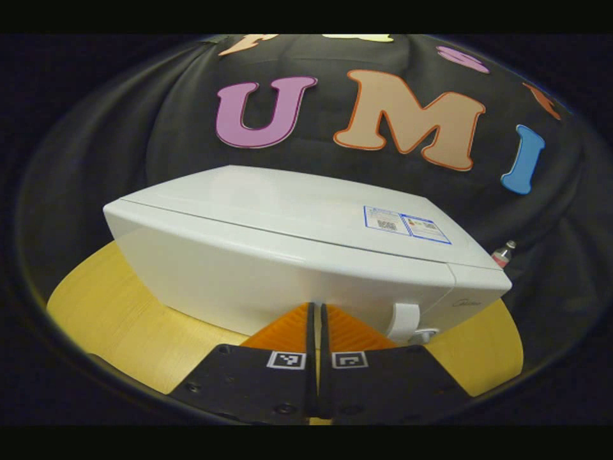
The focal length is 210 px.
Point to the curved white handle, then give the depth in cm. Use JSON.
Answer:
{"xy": [404, 319], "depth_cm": 11.7}

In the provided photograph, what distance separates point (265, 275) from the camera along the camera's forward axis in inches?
4.90

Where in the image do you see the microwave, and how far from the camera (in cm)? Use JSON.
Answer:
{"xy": [295, 255], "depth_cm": 11.4}

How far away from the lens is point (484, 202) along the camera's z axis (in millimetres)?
398

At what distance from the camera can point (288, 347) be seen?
0.272 ft

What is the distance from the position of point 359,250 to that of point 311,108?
437 mm

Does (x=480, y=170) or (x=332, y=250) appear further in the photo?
(x=480, y=170)

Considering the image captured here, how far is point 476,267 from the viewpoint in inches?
4.79

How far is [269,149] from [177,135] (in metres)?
0.36

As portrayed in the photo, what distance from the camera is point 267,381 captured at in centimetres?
5.4

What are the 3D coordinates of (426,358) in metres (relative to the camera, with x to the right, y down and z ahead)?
(0.049, 0.061, 0.058)

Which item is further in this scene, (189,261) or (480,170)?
(480,170)

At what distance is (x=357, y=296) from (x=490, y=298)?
12.6cm

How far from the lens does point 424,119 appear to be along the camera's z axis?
33.6 cm

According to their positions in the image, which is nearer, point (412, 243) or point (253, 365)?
point (253, 365)

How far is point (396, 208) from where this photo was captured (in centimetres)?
22.5

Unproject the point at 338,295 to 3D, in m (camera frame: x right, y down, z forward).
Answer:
(0.020, 0.049, 0.126)

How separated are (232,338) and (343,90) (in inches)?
22.36

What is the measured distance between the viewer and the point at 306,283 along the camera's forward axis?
0.12m
